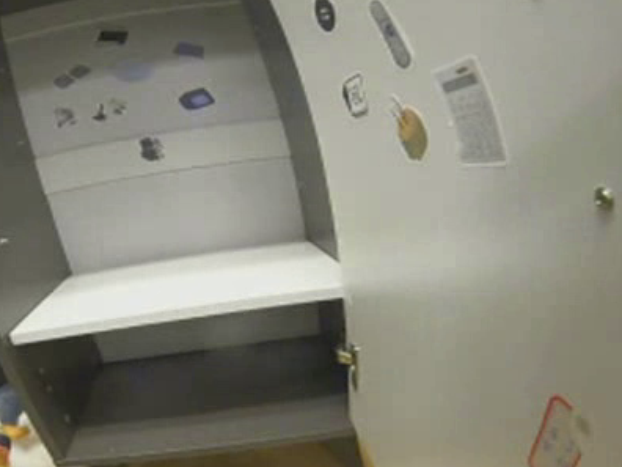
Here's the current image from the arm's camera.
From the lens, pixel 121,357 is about 83.7 centimetres away.
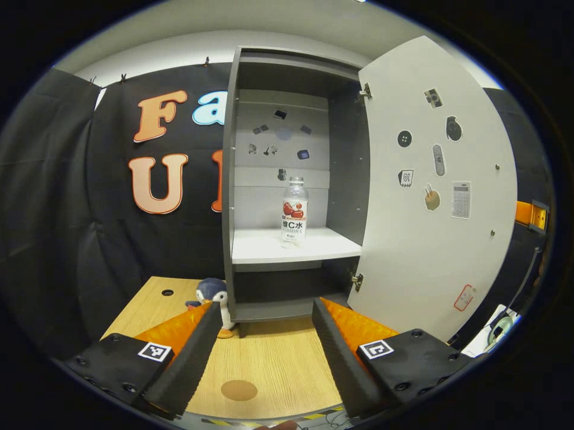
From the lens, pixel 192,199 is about 79.4 centimetres away.
